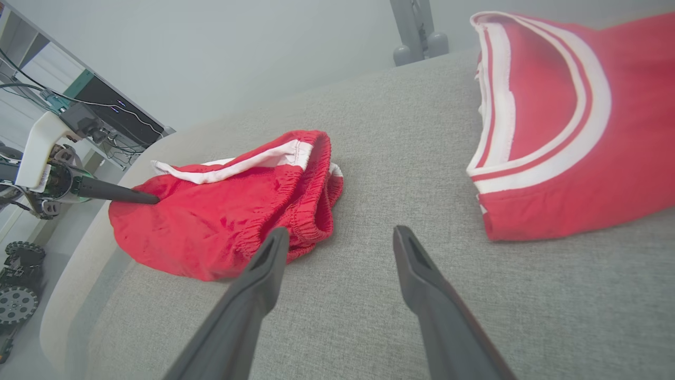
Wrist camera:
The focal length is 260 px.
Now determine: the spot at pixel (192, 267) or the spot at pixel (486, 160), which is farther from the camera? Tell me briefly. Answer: the spot at pixel (192, 267)
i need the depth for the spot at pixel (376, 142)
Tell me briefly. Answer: The spot at pixel (376, 142) sits about 26.2 cm away.
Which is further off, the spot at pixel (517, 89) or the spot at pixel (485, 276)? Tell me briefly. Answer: The spot at pixel (517, 89) is deeper.
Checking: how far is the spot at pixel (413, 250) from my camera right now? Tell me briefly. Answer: It's about 9.1 cm away.
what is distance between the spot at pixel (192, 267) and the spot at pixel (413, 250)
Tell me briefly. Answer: 22.2 cm
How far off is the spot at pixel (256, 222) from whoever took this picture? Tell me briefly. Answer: Around 22.3 cm.
